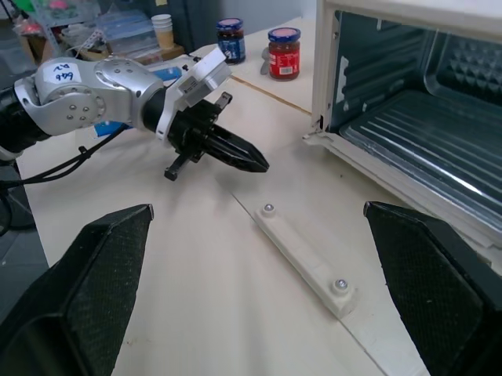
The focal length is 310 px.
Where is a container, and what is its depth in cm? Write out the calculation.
Position in the image: (285, 38)
Endpoints: (284, 27), (284, 80)
Size in the image = 80 - 27 = 53 px
Actual size ≈ 9.0 cm
Distance = focal length × actual size / size in the image = 310 × 9.0 / 53 = 52.6 cm
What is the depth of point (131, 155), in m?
0.434
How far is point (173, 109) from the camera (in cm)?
29.6
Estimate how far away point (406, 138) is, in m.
0.348
